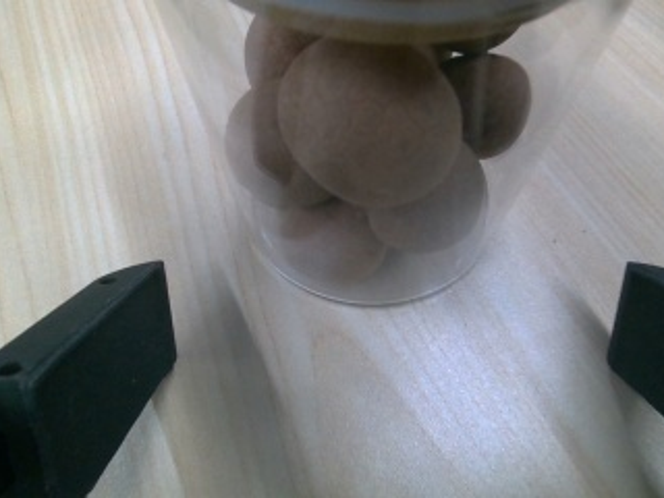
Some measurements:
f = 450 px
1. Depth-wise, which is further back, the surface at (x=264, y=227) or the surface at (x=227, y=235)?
the surface at (x=227, y=235)
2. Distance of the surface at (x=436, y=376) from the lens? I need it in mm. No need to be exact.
128 millimeters
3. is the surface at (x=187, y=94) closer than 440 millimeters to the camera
yes
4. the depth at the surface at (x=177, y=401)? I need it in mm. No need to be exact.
128 millimeters
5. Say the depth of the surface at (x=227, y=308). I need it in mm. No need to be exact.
141 millimeters
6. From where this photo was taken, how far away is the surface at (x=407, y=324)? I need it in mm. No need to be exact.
136 millimeters
